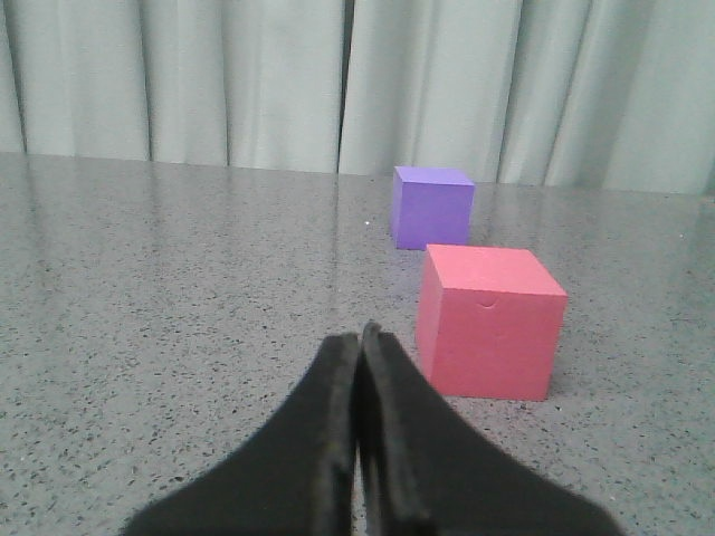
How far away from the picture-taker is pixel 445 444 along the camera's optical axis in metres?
0.071

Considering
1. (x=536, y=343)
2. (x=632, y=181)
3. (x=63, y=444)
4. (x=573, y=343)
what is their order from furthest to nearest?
(x=632, y=181)
(x=573, y=343)
(x=536, y=343)
(x=63, y=444)

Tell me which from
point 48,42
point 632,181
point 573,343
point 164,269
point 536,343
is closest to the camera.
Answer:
point 536,343

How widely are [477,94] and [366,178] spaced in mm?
167

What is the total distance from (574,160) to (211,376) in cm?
58.0

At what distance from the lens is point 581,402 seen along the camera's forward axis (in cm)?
28.6

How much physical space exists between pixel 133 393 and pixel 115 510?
0.070 m

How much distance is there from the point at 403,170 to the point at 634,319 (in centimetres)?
21.8

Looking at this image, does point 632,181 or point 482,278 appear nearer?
point 482,278

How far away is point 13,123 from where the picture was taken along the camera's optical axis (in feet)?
2.191

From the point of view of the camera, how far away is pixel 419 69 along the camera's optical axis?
0.670 meters

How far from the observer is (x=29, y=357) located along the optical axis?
286mm

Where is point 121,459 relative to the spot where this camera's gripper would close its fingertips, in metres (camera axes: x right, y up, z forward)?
(-0.096, -0.054, 0.109)

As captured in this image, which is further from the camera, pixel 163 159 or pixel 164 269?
pixel 163 159

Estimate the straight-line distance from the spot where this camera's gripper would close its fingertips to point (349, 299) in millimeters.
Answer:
259

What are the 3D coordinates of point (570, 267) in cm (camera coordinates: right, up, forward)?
(17.7, -1.8, 46.2)

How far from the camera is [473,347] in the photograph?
10.74 inches

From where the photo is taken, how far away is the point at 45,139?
680 mm

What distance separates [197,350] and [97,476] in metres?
0.094

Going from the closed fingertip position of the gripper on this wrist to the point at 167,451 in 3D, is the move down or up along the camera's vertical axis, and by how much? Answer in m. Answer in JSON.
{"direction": "down", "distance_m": 0.053}

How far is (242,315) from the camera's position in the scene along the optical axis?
343mm

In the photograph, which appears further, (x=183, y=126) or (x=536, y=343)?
(x=183, y=126)

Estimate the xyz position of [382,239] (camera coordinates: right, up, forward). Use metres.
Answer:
(0.022, 0.005, 0.489)

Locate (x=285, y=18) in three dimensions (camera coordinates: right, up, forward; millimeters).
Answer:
(-84, 262, 639)

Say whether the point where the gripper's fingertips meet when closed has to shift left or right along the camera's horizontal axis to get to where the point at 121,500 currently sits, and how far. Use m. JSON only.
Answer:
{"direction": "left", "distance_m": 0.088}

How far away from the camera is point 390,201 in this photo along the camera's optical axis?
609 millimetres

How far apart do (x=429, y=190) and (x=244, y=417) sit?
263 mm
